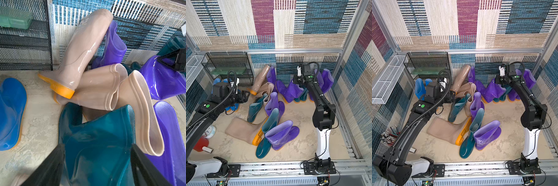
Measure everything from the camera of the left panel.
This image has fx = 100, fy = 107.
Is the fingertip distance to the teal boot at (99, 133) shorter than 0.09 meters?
no
